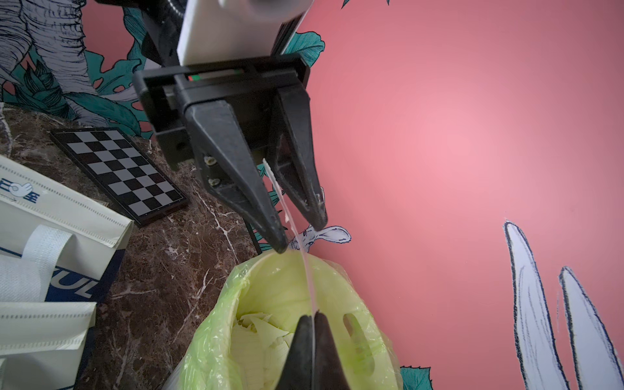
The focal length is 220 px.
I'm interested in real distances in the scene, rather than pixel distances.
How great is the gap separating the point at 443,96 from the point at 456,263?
32.8 centimetres

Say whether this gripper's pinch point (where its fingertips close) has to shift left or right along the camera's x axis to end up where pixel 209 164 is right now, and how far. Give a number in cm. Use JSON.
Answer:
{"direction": "left", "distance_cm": 6.2}

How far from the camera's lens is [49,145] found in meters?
0.50

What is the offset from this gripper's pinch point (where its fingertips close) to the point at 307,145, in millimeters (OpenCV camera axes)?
(-2, -81, 36)

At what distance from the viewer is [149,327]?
1.343ft

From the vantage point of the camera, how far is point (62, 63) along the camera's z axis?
52.2 centimetres

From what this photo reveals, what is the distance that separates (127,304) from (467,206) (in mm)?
678

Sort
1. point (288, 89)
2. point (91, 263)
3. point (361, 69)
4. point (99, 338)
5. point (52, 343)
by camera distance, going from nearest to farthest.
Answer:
point (288, 89), point (52, 343), point (91, 263), point (99, 338), point (361, 69)

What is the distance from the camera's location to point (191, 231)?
0.60 metres

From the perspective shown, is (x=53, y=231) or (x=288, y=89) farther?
(x=53, y=231)

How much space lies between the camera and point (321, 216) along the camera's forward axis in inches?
5.17

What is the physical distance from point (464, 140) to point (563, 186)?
0.531ft

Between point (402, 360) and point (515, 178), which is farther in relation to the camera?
point (402, 360)

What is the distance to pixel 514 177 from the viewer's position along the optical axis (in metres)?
0.40

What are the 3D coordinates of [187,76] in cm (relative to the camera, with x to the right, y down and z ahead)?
(-6.5, -6.2, 11.7)

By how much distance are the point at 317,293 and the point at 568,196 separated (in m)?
0.45

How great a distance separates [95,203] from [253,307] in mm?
287

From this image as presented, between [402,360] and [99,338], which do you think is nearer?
[99,338]

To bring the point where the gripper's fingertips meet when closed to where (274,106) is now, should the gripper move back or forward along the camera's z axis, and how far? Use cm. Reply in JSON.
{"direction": "forward", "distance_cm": 4.0}

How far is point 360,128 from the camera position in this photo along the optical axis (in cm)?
57.2

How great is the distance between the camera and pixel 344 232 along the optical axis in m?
0.58

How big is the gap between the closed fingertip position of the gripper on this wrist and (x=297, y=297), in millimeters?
338

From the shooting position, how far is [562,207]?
14.23 inches

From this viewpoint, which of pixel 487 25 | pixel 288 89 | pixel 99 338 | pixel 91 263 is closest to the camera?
pixel 288 89

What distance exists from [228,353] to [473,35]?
64.9 cm

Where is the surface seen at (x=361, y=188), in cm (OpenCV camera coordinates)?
(13.4, -2.7, 56.2)

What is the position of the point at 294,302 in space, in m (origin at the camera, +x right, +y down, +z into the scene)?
(-0.028, 0.182, 0.417)
